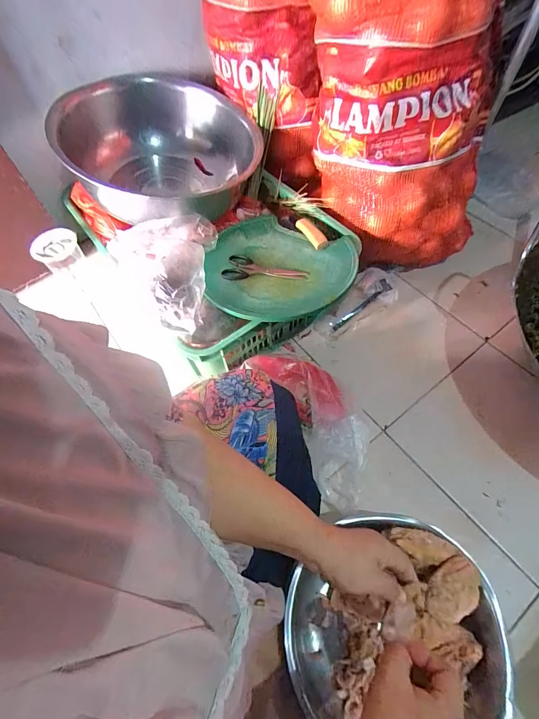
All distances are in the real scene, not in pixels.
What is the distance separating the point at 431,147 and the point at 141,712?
2.502ft

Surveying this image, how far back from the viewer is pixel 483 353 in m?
0.66

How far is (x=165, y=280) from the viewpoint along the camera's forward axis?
51.6 cm

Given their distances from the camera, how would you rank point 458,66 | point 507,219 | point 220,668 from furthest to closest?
point 507,219 → point 458,66 → point 220,668

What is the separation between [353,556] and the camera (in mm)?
364

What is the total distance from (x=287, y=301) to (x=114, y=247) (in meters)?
0.29

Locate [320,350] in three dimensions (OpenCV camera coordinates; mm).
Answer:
(105, -18, 693)

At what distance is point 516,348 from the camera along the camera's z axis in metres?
0.64

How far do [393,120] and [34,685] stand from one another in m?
0.70

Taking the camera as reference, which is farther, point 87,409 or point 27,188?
point 27,188

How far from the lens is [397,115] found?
51.2 cm

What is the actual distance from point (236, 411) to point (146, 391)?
150 mm

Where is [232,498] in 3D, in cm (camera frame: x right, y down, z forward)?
(-3.8, 14.3, 34.7)

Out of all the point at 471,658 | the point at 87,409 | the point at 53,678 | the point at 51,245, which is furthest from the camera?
the point at 51,245

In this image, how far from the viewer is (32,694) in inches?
6.44

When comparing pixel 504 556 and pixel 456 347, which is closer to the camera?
pixel 504 556

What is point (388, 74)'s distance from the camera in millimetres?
481

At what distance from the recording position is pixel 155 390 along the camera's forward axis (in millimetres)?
310

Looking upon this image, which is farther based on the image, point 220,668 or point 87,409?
point 220,668

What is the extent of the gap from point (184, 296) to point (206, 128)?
0.48m

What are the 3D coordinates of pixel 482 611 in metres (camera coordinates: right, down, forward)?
(0.273, 0.323, 0.434)

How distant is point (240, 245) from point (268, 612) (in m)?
0.60

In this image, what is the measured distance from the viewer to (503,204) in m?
0.88
